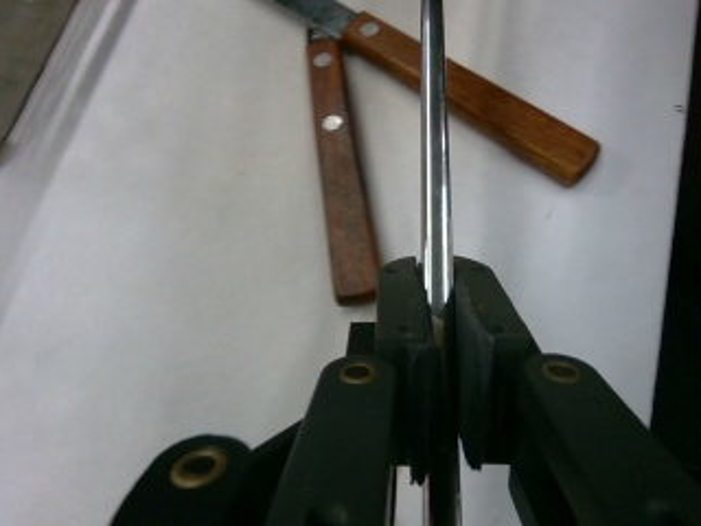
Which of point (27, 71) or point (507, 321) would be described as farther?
point (27, 71)

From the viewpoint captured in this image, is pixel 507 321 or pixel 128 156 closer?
pixel 507 321

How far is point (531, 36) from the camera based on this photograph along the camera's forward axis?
166 millimetres

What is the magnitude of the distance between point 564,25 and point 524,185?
0.065 m

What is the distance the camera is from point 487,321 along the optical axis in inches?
2.99

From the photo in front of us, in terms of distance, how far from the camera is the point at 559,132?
142 millimetres

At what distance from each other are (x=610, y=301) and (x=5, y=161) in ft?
0.748

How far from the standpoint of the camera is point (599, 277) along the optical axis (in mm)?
137

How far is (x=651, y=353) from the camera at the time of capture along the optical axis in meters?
0.127

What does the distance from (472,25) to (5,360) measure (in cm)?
20.3

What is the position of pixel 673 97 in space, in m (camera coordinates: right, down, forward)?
(0.107, -0.055, 0.148)

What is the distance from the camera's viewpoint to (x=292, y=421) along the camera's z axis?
144 mm

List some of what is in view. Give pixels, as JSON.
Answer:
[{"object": "thin metal rod", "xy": [432, 143]}]

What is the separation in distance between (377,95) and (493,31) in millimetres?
49

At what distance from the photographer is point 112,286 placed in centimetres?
17.2

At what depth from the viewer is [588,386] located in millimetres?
63

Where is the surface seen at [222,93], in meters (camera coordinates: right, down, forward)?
(-0.049, -0.065, 0.187)

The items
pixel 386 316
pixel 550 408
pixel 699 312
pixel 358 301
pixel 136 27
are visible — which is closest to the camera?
pixel 550 408
